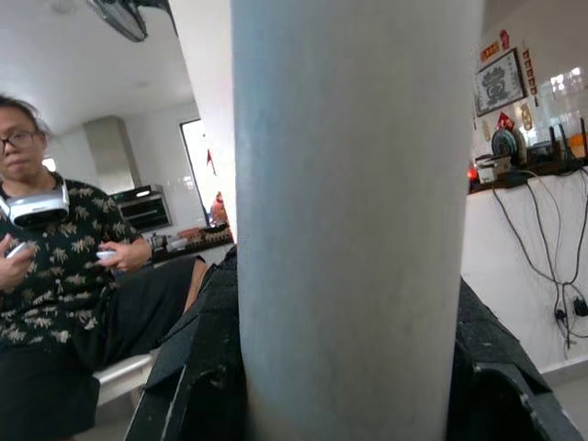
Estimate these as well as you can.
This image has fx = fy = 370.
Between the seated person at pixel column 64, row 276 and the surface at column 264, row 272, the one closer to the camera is the surface at column 264, row 272.
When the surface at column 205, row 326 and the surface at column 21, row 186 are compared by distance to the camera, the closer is the surface at column 205, row 326.
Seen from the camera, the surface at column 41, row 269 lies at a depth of 43.4 inches.
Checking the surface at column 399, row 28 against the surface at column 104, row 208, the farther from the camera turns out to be the surface at column 104, row 208.
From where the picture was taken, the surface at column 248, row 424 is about 2.4 inches away.
